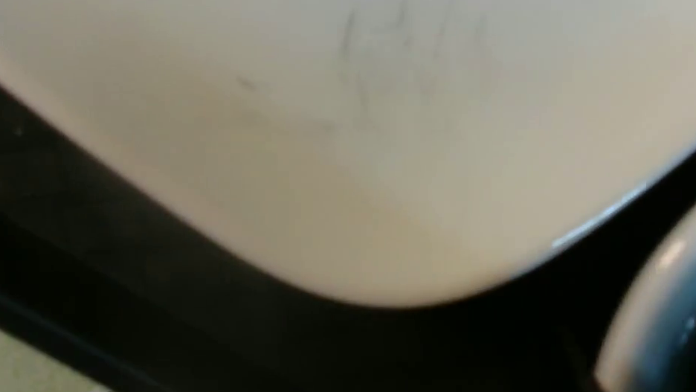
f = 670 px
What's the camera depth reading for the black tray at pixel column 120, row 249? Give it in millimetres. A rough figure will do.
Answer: 120 millimetres.
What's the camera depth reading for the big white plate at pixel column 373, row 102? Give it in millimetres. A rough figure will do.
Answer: 107 millimetres.
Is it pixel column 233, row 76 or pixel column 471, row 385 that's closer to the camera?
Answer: Pixel column 233, row 76.
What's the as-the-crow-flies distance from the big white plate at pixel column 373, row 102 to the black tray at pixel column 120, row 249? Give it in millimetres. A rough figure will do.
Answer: 51 millimetres.
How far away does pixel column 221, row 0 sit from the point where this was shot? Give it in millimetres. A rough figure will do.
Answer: 104 millimetres.
